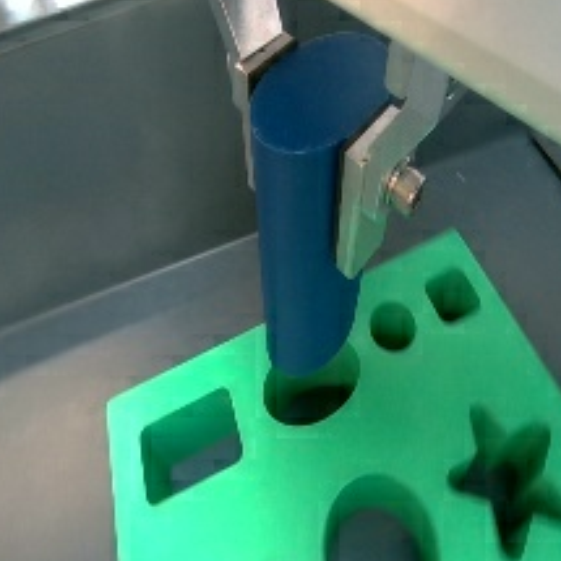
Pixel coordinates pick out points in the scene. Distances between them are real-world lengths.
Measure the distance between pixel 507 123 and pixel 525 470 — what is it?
9.43 inches

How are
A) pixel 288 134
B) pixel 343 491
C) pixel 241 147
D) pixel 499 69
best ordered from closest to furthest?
pixel 499 69 < pixel 288 134 < pixel 343 491 < pixel 241 147

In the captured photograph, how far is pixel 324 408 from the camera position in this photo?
26.5cm

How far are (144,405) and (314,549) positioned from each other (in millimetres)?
111

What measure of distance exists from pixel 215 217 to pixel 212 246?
0.021 m

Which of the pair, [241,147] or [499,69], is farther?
[241,147]

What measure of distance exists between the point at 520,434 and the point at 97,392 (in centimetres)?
27.2

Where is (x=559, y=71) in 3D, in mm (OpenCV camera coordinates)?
(44, -25, 63)

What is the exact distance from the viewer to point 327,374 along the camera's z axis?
0.844 feet

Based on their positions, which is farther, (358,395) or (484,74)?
(358,395)

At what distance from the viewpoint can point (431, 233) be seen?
32.4 cm

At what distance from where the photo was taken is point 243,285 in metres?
0.324

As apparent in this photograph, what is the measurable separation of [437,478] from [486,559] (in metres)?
0.032

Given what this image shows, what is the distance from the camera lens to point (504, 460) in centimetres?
21.9

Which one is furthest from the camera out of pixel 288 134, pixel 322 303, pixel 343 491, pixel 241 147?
pixel 241 147

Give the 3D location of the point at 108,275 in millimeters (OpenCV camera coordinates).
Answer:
(-140, -3, 334)

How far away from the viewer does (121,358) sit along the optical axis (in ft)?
1.007

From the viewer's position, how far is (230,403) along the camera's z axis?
0.240 meters

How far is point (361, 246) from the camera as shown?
0.411 ft

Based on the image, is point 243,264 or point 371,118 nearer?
point 371,118

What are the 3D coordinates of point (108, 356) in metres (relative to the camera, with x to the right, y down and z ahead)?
(-0.130, 0.043, 0.309)

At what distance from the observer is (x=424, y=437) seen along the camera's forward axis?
0.669ft

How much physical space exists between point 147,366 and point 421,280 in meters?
0.198
